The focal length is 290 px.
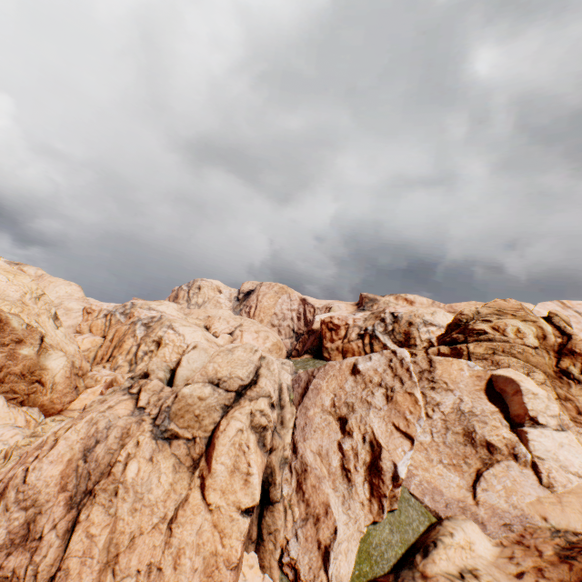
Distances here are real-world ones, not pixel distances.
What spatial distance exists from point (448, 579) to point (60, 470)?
12.6 meters

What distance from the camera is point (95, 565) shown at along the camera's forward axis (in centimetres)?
866

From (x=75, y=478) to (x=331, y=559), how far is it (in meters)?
9.24

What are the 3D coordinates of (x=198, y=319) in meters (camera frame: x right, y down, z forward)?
(-24.84, 7.71, 78.31)

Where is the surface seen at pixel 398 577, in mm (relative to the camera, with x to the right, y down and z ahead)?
(2974, 7918, 8031)

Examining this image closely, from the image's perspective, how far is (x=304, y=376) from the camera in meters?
14.2

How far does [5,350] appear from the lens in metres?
29.6

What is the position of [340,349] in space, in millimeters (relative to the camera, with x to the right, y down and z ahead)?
(11752, 13908, 69000)

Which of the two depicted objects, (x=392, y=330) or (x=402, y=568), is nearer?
(x=402, y=568)

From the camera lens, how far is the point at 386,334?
64875 mm

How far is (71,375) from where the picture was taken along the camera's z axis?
36719 mm

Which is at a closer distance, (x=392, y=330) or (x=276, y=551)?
(x=276, y=551)

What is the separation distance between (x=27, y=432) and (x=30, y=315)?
2486 centimetres

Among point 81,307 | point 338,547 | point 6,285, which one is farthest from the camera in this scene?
point 81,307

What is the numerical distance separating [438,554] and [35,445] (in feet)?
52.2

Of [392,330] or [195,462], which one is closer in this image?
[195,462]

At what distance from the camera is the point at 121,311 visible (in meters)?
69.6

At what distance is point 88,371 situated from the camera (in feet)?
150

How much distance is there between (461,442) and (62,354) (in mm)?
42921

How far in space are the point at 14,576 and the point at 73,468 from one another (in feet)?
9.62

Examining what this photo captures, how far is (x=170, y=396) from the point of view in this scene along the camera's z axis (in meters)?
12.4

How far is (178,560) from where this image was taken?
8.41 m

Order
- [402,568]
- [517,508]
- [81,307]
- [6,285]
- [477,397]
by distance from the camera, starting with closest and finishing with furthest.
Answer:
[402,568] < [517,508] < [477,397] < [6,285] < [81,307]
